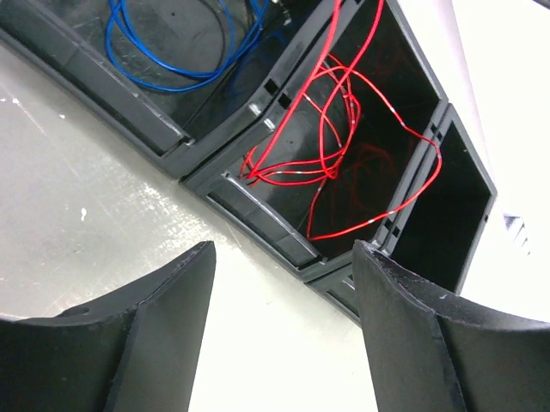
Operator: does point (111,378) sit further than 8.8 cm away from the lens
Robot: No
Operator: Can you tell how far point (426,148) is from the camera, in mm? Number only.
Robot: 253
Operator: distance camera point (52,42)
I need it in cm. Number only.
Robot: 14.8
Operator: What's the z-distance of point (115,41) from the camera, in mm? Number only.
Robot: 196
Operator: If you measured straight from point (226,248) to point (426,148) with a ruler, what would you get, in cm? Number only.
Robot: 16.8
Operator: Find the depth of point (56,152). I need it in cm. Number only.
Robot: 18.3
